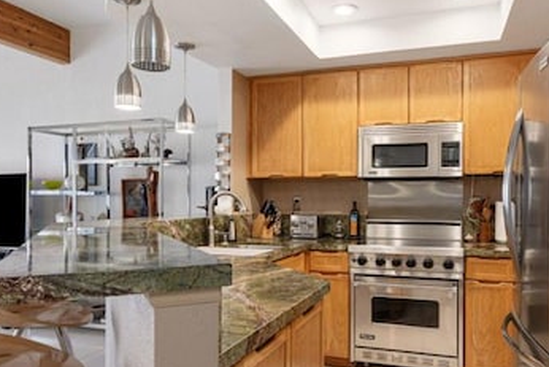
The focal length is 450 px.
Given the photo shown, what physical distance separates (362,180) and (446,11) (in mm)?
1428

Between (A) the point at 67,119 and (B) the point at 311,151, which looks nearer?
(B) the point at 311,151

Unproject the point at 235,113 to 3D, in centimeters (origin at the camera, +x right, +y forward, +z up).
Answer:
(-31, 384, 57)

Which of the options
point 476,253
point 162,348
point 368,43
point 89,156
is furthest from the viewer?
point 89,156

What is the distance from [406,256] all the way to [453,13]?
177 centimetres

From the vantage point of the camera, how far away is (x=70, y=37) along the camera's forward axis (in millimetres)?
5194

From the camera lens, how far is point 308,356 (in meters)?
1.47

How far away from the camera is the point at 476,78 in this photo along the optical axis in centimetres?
334

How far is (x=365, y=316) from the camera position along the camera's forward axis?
3.16 metres

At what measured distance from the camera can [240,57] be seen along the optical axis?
3549mm

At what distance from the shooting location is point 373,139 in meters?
3.55

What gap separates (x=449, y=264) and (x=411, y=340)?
606 mm

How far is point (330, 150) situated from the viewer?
375 centimetres

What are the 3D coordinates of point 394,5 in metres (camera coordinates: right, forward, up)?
(0.86, 3.22, 1.24)

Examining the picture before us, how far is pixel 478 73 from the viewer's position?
3.33 m

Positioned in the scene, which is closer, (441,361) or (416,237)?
(441,361)

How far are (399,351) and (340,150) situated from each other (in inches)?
64.7

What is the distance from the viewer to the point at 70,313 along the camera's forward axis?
1941 mm

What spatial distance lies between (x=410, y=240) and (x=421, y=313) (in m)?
0.71

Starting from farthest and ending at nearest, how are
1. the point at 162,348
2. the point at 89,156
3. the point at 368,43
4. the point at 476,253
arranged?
the point at 89,156 > the point at 368,43 > the point at 476,253 > the point at 162,348

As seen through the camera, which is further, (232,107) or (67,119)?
(67,119)

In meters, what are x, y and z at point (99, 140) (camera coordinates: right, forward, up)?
(-1.83, 4.93, 0.43)

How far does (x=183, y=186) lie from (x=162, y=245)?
3.33 metres
